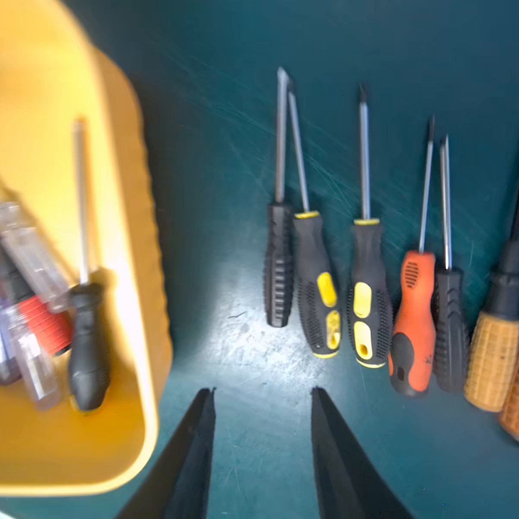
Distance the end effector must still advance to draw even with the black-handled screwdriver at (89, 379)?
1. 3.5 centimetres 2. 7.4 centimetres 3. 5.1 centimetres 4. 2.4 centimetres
2. 7.4 centimetres
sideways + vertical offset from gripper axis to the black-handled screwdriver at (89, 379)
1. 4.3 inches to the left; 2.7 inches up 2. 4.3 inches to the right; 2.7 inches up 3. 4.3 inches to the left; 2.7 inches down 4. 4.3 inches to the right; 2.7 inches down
3. 4.3 inches to the left; 2.7 inches down
